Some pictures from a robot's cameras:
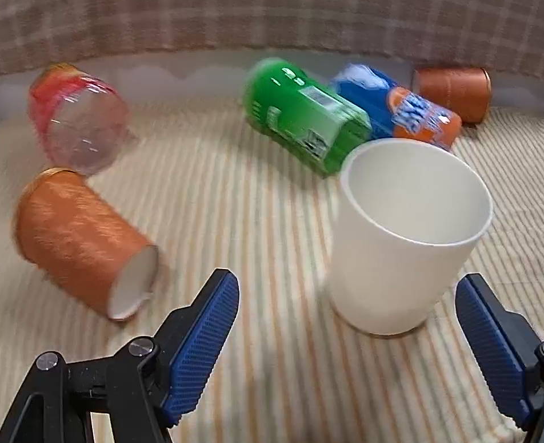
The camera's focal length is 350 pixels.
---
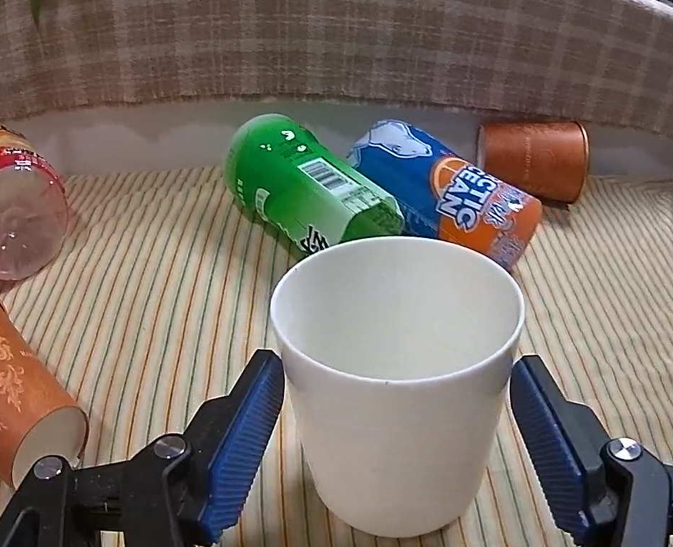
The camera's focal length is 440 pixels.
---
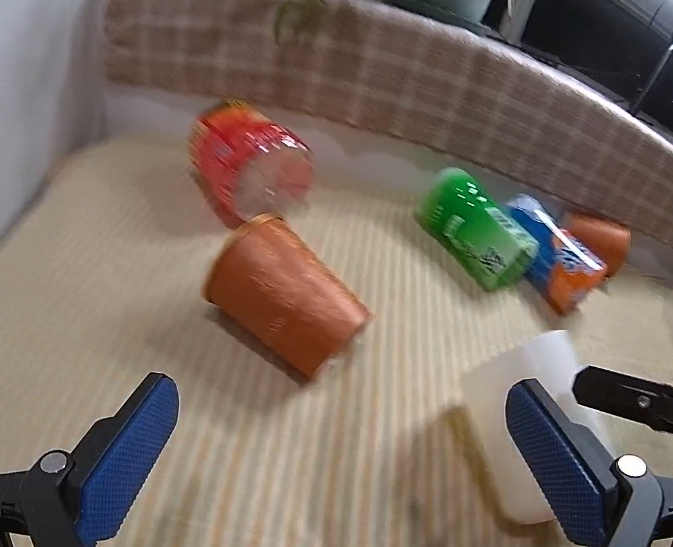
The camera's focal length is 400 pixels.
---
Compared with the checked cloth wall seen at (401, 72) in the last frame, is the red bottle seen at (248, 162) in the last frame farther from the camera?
No.
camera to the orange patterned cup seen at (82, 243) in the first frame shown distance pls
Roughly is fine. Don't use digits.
Eighteen centimetres.
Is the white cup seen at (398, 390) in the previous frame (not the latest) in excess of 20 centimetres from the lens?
No.
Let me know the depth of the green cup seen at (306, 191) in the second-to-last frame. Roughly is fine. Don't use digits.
Twenty-four centimetres.
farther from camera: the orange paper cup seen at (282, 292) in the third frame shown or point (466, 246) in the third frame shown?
Point (466, 246) in the third frame shown.
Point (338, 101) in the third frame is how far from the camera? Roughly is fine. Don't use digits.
Thirty-nine centimetres.
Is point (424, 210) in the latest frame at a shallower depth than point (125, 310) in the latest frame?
No.
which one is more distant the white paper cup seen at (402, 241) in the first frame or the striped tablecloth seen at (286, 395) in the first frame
The striped tablecloth.
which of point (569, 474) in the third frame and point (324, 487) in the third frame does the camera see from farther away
Point (324, 487) in the third frame.
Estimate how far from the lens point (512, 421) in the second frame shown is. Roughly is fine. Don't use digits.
Twenty centimetres.
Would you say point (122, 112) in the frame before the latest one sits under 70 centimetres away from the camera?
Yes.
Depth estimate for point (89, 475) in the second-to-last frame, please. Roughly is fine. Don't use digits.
Eight centimetres.
